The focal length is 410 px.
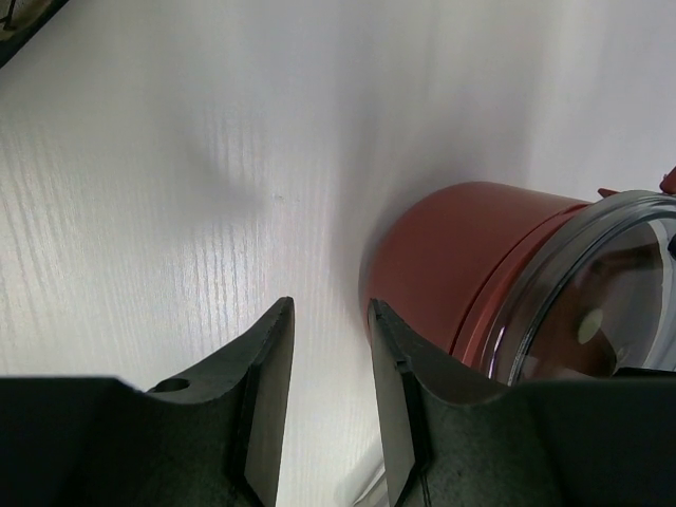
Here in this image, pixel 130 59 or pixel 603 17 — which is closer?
pixel 130 59

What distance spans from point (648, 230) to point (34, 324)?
0.282 meters

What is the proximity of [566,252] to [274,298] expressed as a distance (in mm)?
148

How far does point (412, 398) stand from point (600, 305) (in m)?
0.158

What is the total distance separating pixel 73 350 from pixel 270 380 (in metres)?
0.150

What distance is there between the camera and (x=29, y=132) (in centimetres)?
16.2

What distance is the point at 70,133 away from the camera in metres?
0.168

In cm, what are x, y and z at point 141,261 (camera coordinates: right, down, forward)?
(-9.5, 0.2, 19.6)

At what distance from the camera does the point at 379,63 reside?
216 millimetres

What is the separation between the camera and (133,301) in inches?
7.89

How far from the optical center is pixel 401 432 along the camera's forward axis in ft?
0.279

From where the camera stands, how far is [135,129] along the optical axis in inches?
7.00

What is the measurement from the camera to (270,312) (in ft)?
0.420

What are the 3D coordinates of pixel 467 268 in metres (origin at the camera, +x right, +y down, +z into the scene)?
(0.056, 0.005, 0.181)

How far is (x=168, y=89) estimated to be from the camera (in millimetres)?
178

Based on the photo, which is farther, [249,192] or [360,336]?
[360,336]

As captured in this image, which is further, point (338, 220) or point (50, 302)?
point (338, 220)

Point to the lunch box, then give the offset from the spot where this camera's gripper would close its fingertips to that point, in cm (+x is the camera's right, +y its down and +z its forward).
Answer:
(444,264), offset (5.1, -1.6, 4.5)
